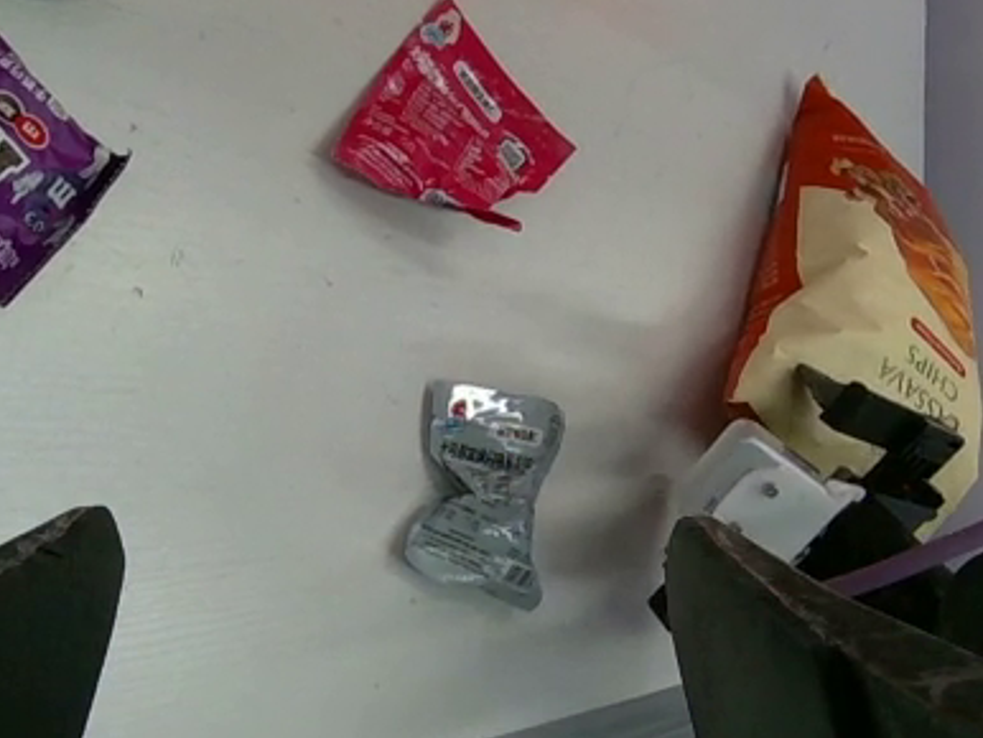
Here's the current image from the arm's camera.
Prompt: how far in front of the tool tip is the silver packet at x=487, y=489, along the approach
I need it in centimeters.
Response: 16.9 centimeters

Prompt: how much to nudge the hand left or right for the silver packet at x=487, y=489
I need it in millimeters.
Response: right by 32 millimeters

